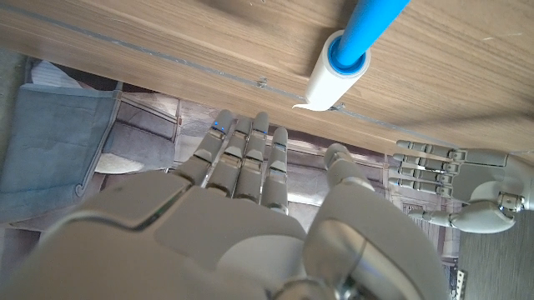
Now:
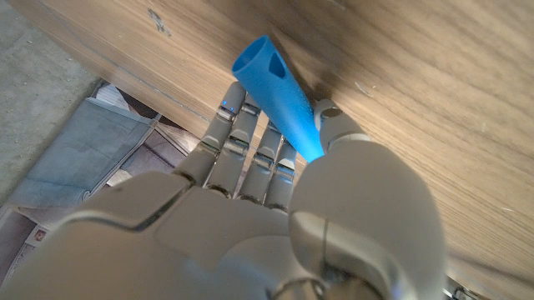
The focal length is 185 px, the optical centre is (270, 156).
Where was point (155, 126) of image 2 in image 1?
[121, 97]
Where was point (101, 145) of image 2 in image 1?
[68, 135]
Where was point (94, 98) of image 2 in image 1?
[31, 84]
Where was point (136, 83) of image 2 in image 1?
[83, 42]
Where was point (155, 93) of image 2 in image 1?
[112, 48]
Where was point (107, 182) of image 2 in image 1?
[95, 170]
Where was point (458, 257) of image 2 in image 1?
[436, 119]
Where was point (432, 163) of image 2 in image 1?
[431, 9]
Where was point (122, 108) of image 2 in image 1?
[71, 88]
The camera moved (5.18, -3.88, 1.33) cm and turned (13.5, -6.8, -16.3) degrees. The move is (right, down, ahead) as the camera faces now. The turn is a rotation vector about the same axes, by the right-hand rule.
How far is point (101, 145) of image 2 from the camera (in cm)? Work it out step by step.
In image 1: (68, 135)
Lens distortion: small
Without the rotation = (68, 135) rotated by (-13.5, 6.8, 16.3) degrees = (121, 132)
Parallax in x = 121 - 101 = 20 px
Pixels from centre = 121 - 270 = -149 px
Depth = (focal length * move right - pixels from centre * move ahead) / parallax = (185 * 5.18 - (-149) * 1.33) / 20 = (958.3 - (-198.17)) / 20 = 1156.47 / 20 = 57.8 cm
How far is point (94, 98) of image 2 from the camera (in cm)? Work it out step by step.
In image 1: (31, 84)
Lens distortion: small, but non-square pixels can throw off triangulation
Estimated depth ~ 60.3 cm
